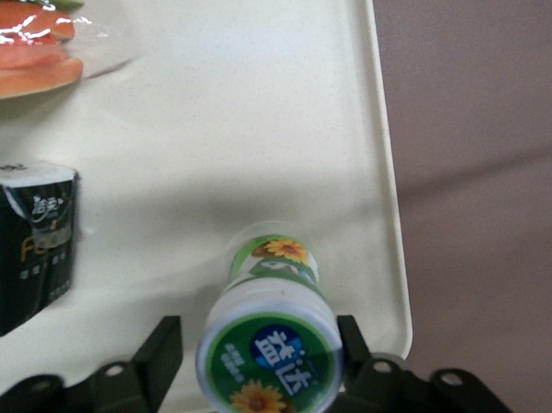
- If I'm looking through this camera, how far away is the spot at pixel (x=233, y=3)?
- 17.5 cm.
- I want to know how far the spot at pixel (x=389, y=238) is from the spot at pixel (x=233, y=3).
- 14.8 cm.
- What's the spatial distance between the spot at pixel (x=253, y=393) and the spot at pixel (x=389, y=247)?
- 11.1 cm.
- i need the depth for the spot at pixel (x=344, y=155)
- 19.1 cm.
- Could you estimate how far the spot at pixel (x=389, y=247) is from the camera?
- 20.1 cm.
